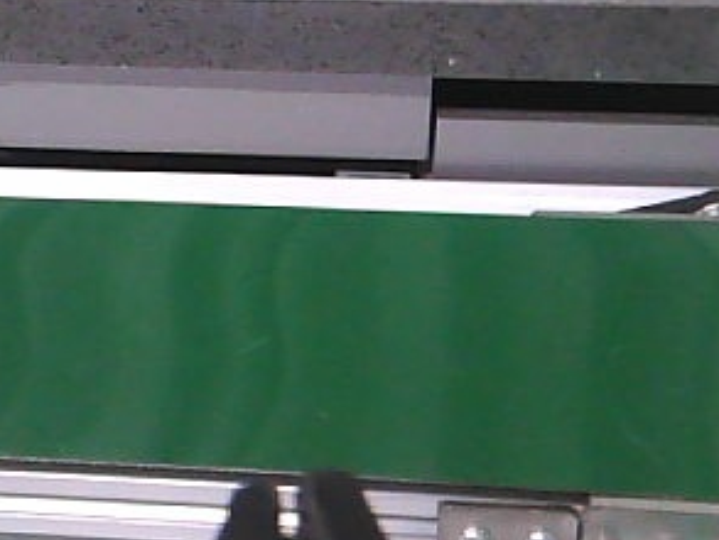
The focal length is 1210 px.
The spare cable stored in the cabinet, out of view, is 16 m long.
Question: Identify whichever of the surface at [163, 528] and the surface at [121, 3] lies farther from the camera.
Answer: It's the surface at [121, 3].

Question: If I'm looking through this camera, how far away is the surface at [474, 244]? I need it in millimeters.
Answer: 407 millimeters.

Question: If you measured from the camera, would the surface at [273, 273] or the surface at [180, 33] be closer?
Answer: Looks like the surface at [273, 273].

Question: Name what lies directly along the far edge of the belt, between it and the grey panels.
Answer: A white or silver metal rail.

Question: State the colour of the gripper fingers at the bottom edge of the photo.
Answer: The gripper fingers are black.

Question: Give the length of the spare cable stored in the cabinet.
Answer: 16 m

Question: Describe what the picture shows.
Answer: A wide belt runs across the view between metal rails, with a speckled grey surface behind it and the tips of a gripper at the bottom edge.

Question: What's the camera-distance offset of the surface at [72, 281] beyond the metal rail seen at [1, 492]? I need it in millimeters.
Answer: Depth difference is 74 millimeters.

